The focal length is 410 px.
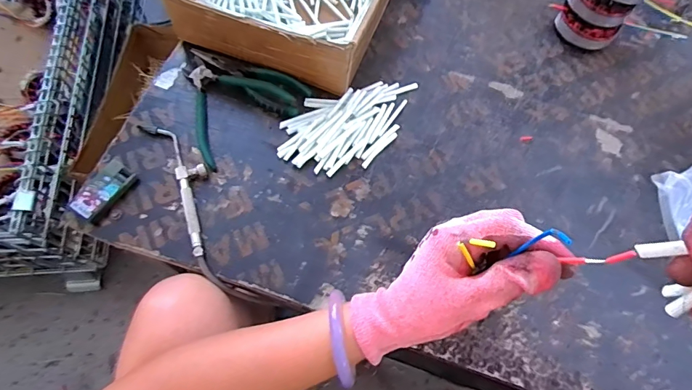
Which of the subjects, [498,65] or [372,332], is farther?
[498,65]

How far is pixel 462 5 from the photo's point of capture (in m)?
0.61

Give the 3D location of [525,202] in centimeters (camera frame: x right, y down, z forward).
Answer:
(21.4, 0.9, 48.4)

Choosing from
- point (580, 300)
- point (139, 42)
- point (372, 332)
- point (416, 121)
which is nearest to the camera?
point (372, 332)

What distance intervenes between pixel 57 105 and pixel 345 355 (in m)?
0.79

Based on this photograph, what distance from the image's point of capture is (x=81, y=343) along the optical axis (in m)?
0.91

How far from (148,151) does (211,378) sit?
0.28m

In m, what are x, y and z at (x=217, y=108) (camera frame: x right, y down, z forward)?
(-0.156, -0.105, 0.496)

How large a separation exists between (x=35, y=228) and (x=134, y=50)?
0.40 metres

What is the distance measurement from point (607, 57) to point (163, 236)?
644mm

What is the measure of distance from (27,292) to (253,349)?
0.89 metres

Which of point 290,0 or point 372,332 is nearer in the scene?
point 372,332

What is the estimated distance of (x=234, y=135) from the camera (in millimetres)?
489

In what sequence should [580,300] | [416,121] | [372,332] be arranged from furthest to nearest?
[416,121] > [580,300] > [372,332]

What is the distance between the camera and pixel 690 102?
0.57 meters

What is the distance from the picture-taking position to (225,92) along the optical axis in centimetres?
49.9

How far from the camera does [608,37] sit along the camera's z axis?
0.58m

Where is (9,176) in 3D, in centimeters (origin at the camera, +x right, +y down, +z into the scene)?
(-67.8, -3.7, 81.9)

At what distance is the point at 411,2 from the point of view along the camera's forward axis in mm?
598

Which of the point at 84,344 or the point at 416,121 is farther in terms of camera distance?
the point at 84,344

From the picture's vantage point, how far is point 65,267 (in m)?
0.85

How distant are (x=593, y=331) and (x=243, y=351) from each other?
36.2 cm

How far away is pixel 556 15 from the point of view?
602 mm
